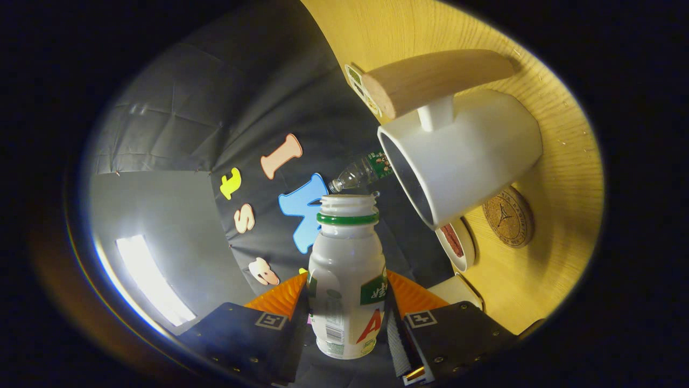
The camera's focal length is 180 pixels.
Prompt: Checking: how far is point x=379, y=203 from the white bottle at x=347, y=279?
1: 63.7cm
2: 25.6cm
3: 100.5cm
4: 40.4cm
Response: 1

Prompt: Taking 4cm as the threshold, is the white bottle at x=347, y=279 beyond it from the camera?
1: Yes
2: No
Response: 1

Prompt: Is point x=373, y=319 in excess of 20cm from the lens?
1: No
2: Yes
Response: 1

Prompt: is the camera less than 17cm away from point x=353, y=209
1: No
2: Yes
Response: 2

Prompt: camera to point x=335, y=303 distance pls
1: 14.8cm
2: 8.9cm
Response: 2

